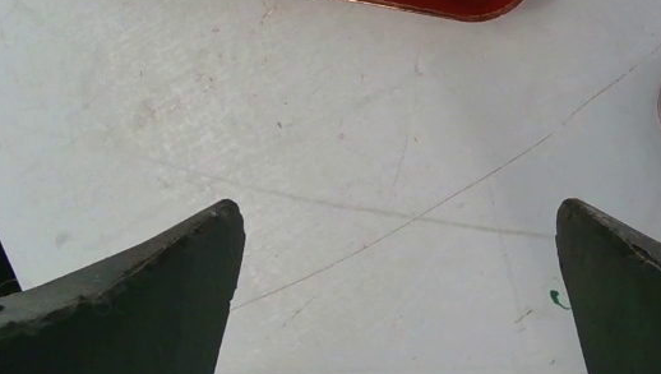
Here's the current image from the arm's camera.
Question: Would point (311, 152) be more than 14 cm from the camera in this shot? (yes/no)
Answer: Yes

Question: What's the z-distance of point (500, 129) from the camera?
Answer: 26.1 cm

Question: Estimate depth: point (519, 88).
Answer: 25.8 cm

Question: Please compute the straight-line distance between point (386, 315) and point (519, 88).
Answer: 13.1 cm

